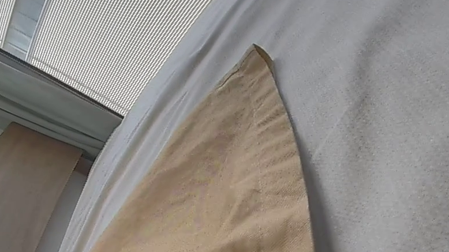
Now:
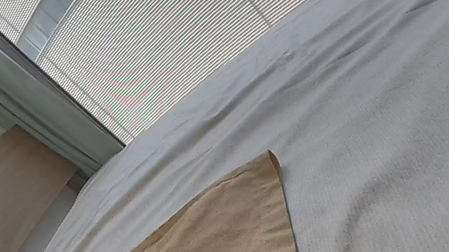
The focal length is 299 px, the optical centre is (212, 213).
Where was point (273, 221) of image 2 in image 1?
[265, 113]
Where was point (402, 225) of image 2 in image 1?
[428, 47]
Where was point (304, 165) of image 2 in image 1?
[296, 46]
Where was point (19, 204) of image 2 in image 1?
[32, 197]
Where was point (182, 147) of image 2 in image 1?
[173, 90]
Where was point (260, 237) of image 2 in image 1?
[252, 134]
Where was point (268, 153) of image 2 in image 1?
[254, 47]
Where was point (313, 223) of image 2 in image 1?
[315, 90]
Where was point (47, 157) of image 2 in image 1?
[51, 147]
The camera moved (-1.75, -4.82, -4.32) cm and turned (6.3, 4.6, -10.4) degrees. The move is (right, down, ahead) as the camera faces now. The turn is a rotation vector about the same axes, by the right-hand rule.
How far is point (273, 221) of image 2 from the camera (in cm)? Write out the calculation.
Same point in image 1: (265, 113)
Lens distortion: too large to triangulate
Depth by eye ≈ 23.6 cm
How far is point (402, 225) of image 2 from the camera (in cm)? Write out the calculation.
Same point in image 1: (428, 47)
Lens distortion: too large to triangulate
Depth by eye ≈ 15.5 cm
